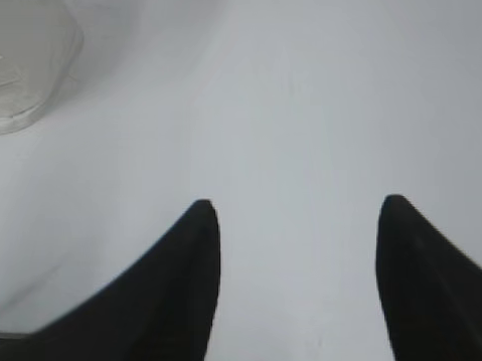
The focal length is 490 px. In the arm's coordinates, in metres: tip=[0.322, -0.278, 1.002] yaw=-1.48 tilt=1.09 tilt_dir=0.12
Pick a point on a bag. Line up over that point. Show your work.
Bag: at (21, 44)
Going straight down, the gripper lands: below the image
Error right in the image ≈ -0.214 m
Error up in the image ≈ 0.237 m
Image right, in the arm's axes = (cos(yaw), sin(yaw)) = (cos(-1.48), sin(-1.48)) = (0.091, -0.996)
Image up, in the arm's axes = (-sin(yaw), cos(yaw)) = (0.996, 0.091)
Move = error right × image right + error up × image up = -0.214 × (0.091, -0.996) + 0.237 × (0.996, 0.091) = (0.217, 0.235) m
Target = tip + move = (0.322, -0.278) + (0.217, 0.235) = (0.539, -0.043) m
Distance to move = √(0.217² + 0.235²) = 0.320 m
Lined up to begin with (within 0.02 m)? 0.320 ≥ 0.02, so no
